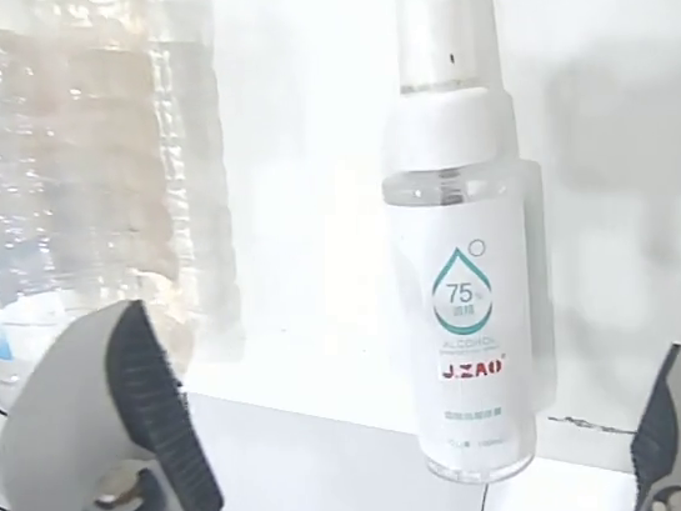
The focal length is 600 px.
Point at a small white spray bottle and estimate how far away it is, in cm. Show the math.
Position in the image: (464, 240)
Opposite edges: (389, 229), (525, 222)
Apparent size = sqrt((525 - 389)^2 + (229 - 222)^2) = 136 px
Real size ≈ 3.5 cm
Depth = focal length * real size / apparent size = 600 * 3.5 / 136 = 15.4 cm
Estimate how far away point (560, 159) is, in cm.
17.6
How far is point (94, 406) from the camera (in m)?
0.10
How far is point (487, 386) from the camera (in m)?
0.17
